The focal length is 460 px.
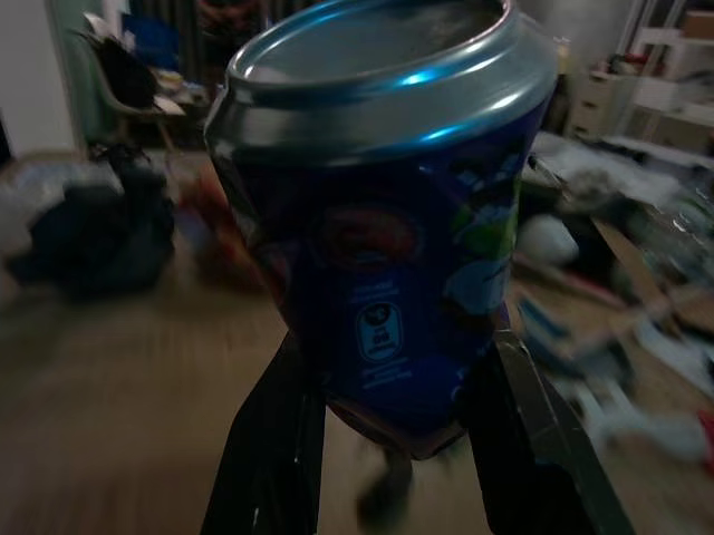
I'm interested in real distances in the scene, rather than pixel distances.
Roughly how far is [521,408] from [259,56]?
6.8cm

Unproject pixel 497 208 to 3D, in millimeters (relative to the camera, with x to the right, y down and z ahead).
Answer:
(19, -8, 60)

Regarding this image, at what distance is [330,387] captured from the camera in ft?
0.245

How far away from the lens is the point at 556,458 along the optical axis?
0.061 m

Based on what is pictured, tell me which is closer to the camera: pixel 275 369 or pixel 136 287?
pixel 275 369

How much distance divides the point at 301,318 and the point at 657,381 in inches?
13.81

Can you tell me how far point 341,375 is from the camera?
72 millimetres

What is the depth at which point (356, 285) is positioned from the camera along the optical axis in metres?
0.062

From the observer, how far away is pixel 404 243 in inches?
2.32

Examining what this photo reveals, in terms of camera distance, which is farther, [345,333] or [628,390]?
[628,390]

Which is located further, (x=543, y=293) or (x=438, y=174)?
(x=543, y=293)

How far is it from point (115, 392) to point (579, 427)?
278 mm

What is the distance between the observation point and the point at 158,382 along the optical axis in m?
0.285

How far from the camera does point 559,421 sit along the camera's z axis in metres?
0.066

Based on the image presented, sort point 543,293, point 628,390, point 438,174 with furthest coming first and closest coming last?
1. point 543,293
2. point 628,390
3. point 438,174

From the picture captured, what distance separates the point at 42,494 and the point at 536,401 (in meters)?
0.244

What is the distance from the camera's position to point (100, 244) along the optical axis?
1.032 feet

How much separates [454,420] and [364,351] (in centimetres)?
2.4

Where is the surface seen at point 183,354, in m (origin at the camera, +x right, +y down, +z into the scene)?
(-0.118, 0.059, 0.310)

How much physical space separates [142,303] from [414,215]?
0.347m

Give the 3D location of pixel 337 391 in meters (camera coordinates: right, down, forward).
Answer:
(-0.003, 0.020, 0.074)

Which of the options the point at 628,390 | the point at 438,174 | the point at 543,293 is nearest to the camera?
the point at 438,174

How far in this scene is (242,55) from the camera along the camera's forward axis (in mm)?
70
